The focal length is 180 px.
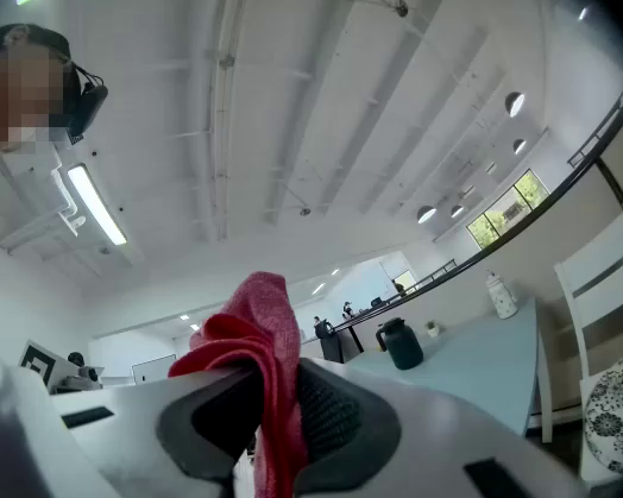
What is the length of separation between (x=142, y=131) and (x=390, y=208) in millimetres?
5964

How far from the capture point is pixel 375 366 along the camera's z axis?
0.856 meters

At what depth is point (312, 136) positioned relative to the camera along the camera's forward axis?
273.5 cm

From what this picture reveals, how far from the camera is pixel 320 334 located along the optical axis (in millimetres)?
1632

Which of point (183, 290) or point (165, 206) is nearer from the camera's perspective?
point (165, 206)

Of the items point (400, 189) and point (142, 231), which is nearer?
point (142, 231)

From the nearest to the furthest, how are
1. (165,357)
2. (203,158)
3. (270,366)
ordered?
(270,366) → (203,158) → (165,357)

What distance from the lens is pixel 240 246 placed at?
334.5 cm

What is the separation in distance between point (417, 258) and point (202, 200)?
591.1 centimetres

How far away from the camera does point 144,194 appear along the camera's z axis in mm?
1831

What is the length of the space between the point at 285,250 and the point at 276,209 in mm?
847

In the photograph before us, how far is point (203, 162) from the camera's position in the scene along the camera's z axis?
6.382 ft

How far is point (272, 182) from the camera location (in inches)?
121.51

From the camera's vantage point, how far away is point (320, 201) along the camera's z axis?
13.928ft

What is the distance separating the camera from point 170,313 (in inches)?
88.79

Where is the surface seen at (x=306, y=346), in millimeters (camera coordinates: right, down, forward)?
(-46, 1346, 2272)

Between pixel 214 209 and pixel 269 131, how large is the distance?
1451 mm

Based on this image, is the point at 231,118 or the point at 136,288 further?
the point at 136,288

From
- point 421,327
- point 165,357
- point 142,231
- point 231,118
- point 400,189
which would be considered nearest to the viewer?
point 421,327

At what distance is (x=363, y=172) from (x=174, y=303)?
183.89 inches

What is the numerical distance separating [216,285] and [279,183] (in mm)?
2152

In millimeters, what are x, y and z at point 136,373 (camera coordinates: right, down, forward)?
(-3876, 2758, 2277)

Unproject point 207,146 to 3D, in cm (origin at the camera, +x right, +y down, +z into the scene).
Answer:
(-120.8, -128.1, 182.5)
